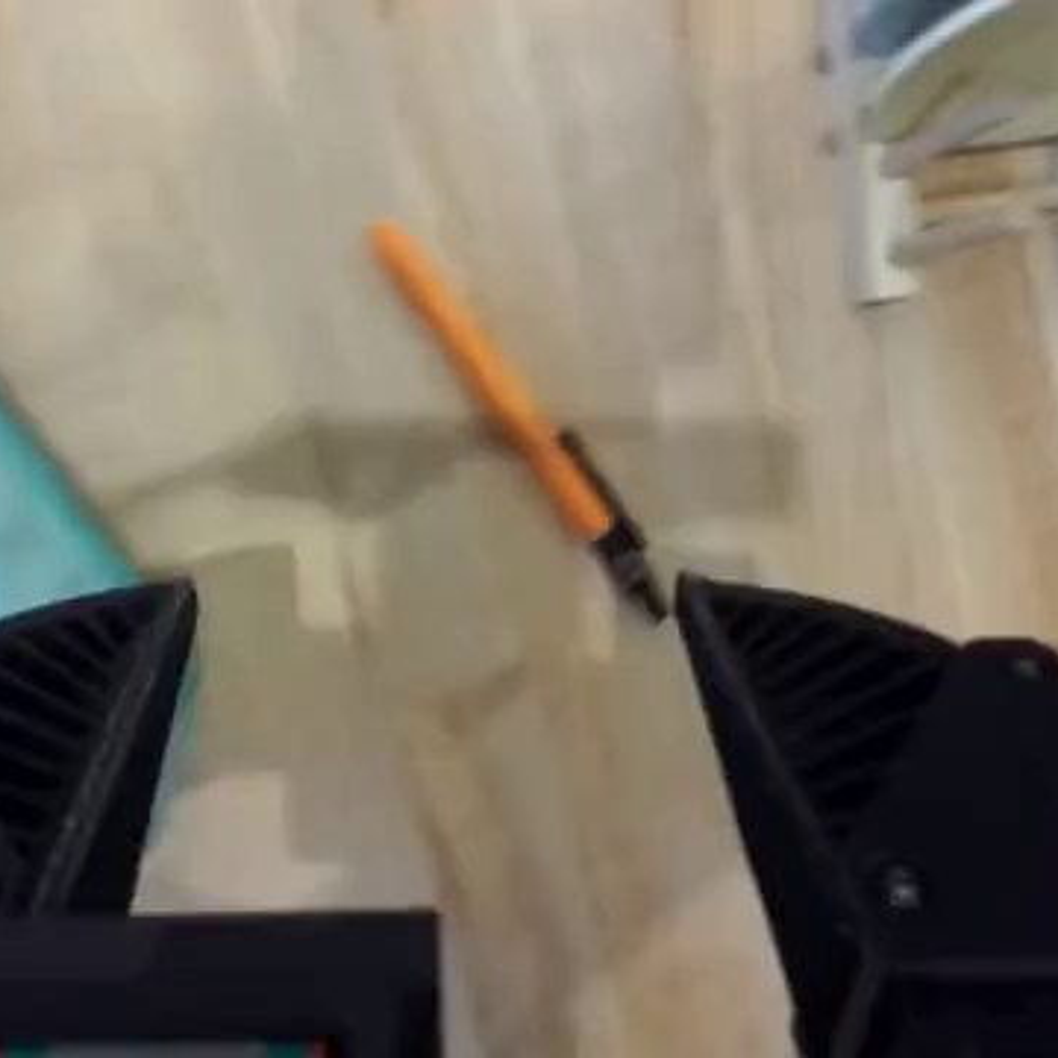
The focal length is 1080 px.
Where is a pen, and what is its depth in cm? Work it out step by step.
Pixel: (556, 454)
Opposite edges: (381, 223), (665, 605)
Size in the image = sqrt((665 - 381)**2 + (605 - 223)**2) = 476 px
True size ~ 14.3 cm
Distance = focal length * true size / size in the image = 1080 * 14.3 / 476 = 32.4 cm
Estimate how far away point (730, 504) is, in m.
0.334
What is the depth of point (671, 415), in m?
0.330
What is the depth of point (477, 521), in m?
0.328
